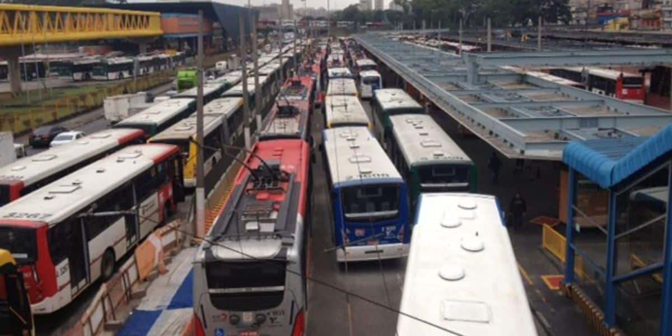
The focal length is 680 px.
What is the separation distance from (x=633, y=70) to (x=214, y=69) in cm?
4310

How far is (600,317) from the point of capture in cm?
1109

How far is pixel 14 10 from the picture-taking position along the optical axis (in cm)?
4344

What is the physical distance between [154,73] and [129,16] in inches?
236

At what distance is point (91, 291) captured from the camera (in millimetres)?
14062

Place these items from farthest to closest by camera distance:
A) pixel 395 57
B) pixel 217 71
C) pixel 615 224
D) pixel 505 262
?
pixel 217 71 > pixel 395 57 > pixel 615 224 > pixel 505 262

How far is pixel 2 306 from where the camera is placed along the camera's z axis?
941cm

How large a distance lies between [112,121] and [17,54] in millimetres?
14978

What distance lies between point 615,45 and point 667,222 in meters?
37.5

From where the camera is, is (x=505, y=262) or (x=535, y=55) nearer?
(x=505, y=262)

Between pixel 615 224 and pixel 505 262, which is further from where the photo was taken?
pixel 615 224

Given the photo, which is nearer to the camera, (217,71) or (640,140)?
(640,140)

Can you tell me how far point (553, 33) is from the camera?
65.7 meters

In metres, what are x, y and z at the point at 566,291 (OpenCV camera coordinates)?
(4.37, 2.34, 12.88)

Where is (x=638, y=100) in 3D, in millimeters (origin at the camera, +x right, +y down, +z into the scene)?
(15073, -3367, 33875)

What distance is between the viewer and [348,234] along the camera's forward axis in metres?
14.3

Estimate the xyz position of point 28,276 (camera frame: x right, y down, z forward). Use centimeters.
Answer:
(-523, 184, 1154)

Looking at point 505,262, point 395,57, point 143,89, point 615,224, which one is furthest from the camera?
point 143,89

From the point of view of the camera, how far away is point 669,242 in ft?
29.5

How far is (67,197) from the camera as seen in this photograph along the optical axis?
13133 mm

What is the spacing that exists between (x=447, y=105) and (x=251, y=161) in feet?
31.1

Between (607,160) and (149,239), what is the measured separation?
9415 millimetres

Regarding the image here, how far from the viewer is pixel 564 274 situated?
13.3 metres
